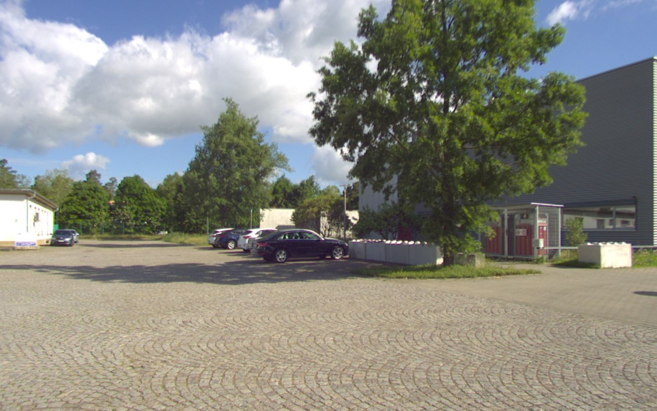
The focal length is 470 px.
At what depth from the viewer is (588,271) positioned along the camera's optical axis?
48.0 ft

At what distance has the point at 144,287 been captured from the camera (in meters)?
11.4

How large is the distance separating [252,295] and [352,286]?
282cm

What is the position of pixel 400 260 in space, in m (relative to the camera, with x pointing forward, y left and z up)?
(19.21, -2.91, -2.19)

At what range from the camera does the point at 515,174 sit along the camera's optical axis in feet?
49.7

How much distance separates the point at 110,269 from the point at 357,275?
35.7ft

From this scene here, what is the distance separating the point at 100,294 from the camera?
33.4 feet

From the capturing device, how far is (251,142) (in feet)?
128

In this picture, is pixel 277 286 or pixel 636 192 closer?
pixel 277 286

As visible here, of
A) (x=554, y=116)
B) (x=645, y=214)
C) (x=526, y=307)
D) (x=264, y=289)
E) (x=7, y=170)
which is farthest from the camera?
(x=7, y=170)

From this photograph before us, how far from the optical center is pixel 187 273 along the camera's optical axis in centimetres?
1564

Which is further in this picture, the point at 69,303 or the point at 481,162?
the point at 481,162

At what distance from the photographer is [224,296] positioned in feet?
31.0

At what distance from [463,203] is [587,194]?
12057mm

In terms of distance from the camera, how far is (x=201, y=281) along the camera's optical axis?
1266 cm

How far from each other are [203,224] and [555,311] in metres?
71.9

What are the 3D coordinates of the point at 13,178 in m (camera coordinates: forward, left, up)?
(73.35, 51.81, 4.39)

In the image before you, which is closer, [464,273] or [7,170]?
[464,273]

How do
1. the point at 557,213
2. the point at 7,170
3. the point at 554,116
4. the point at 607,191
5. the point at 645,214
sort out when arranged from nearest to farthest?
the point at 554,116 < the point at 557,213 < the point at 645,214 < the point at 607,191 < the point at 7,170

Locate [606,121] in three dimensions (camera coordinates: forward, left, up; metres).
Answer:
(23.42, -13.22, 3.86)

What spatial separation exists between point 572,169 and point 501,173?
1326 centimetres

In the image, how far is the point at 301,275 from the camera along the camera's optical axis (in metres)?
14.5

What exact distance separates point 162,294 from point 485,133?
8.85 m
